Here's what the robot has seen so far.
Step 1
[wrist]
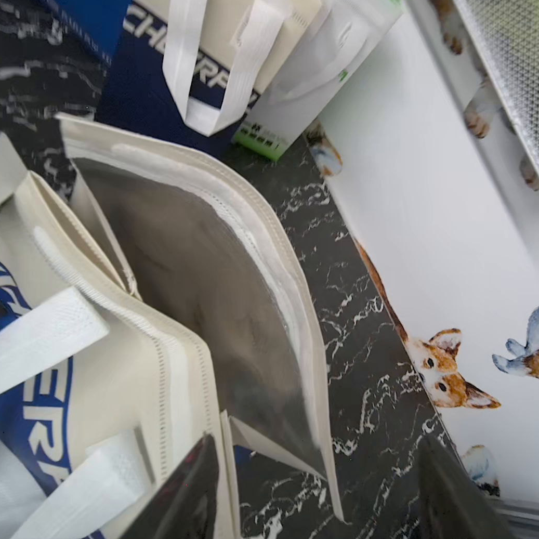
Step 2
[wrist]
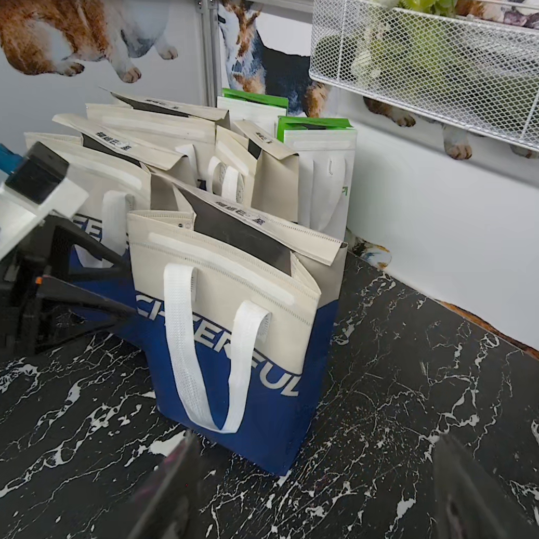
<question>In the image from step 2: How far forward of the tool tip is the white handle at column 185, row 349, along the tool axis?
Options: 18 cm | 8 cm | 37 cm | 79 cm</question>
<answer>18 cm</answer>
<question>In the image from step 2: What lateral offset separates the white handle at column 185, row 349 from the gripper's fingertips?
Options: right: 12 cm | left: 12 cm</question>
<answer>left: 12 cm</answer>
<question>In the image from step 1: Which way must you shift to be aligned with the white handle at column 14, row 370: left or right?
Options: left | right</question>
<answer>left</answer>
